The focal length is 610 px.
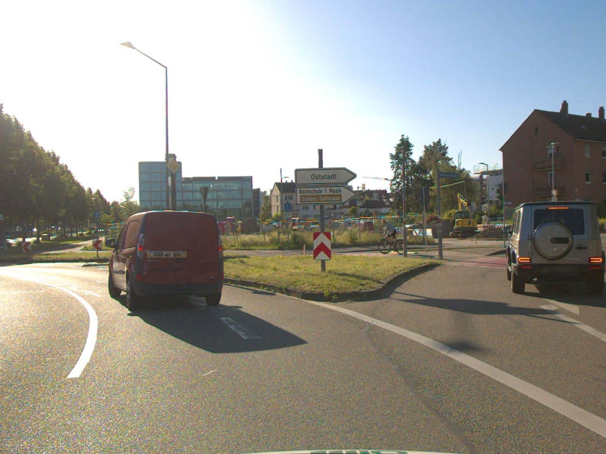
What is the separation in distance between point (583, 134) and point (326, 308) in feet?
210

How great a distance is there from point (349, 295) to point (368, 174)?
209 inches

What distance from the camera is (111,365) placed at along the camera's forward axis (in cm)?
662

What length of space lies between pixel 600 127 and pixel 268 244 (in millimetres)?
50954

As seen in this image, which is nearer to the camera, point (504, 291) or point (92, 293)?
point (504, 291)

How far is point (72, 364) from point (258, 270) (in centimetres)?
1148

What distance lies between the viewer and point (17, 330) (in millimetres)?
8975

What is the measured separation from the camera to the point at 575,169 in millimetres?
64694

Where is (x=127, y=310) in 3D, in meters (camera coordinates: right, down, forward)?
(-3.13, 1.43, 11.09)

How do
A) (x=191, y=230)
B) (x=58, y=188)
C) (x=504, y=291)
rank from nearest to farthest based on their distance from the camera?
1. (x=191, y=230)
2. (x=504, y=291)
3. (x=58, y=188)

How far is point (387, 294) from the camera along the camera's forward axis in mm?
13130

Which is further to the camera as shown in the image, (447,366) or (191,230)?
(191,230)

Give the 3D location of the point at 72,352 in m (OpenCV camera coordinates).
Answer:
(-2.77, 1.44, 7.48)

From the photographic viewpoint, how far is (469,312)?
10294 mm

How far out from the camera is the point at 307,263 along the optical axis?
68.5 ft

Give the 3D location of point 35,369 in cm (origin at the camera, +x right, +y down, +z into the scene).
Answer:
(-284, 144, 661)

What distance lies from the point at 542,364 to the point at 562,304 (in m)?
4.91

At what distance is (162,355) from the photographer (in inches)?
280

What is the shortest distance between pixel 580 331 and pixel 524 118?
217 feet

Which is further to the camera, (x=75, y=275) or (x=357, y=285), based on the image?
(x=75, y=275)

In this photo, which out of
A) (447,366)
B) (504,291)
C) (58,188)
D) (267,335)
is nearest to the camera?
(447,366)

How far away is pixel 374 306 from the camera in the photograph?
11.2 meters

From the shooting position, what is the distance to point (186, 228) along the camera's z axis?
1101cm
